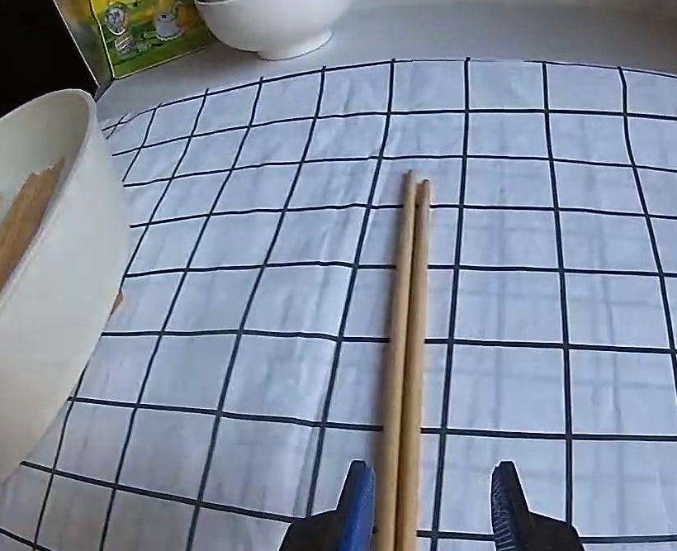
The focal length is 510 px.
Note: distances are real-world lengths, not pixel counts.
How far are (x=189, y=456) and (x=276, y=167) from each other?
0.174 m

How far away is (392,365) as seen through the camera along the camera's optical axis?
19.6cm

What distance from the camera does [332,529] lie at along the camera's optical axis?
0.290 feet

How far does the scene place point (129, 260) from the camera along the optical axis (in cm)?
28.8

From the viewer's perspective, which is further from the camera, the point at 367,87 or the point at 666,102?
the point at 367,87

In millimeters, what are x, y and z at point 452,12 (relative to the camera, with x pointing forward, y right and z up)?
(407, 89, 240)

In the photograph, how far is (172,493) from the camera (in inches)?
7.41

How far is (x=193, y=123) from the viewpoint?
0.350m

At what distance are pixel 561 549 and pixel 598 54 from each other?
0.372 meters

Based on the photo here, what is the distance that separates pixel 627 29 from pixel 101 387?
18.24 inches

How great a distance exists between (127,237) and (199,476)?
150 mm

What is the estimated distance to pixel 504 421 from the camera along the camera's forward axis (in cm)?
17.5

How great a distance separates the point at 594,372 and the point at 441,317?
68 millimetres

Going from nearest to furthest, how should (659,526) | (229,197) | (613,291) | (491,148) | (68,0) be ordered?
(659,526), (613,291), (491,148), (229,197), (68,0)

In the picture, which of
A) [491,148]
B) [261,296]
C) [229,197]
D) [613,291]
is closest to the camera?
[613,291]

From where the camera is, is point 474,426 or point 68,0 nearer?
point 474,426

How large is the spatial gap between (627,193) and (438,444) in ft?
0.536

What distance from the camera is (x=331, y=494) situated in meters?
0.174

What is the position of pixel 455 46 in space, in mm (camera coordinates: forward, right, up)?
(364, 83, 183)

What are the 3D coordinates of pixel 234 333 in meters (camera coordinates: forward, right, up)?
(0.229, -0.048, -0.025)

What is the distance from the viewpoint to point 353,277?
9.22 inches

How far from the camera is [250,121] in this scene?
1.091 ft

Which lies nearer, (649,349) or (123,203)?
(649,349)
